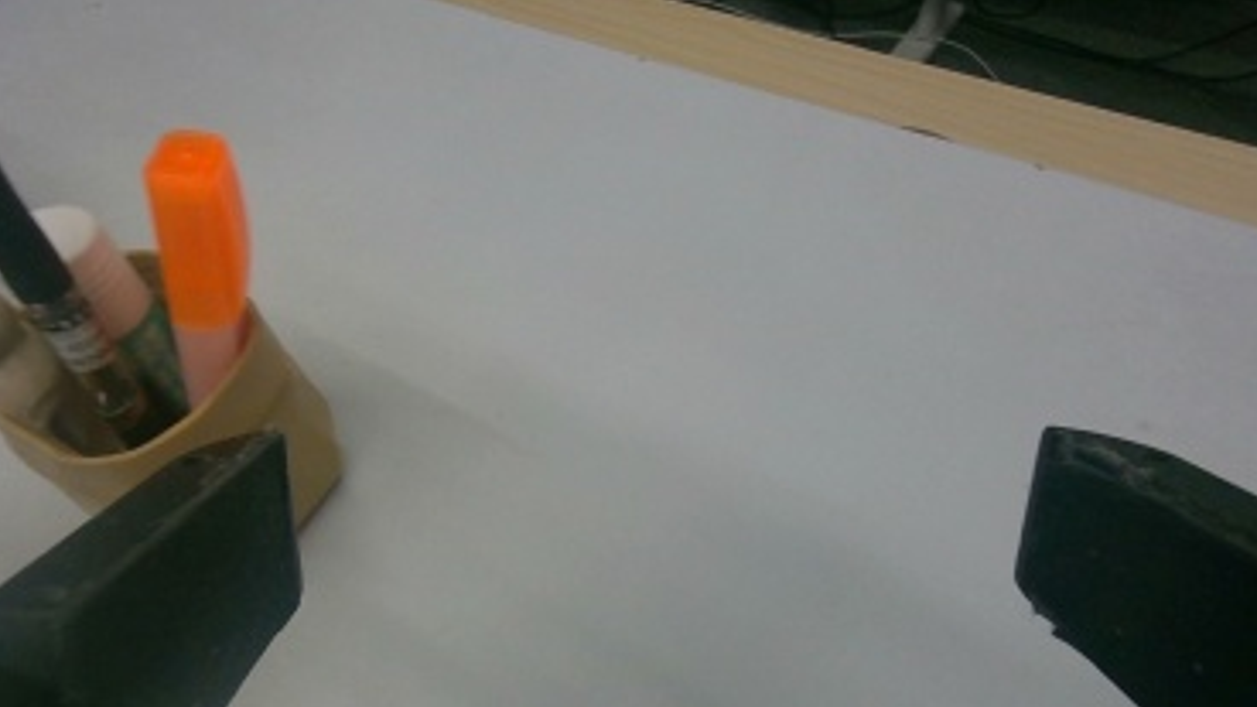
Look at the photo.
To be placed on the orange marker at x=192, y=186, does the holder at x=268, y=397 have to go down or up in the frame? up
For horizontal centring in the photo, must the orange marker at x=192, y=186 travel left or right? right
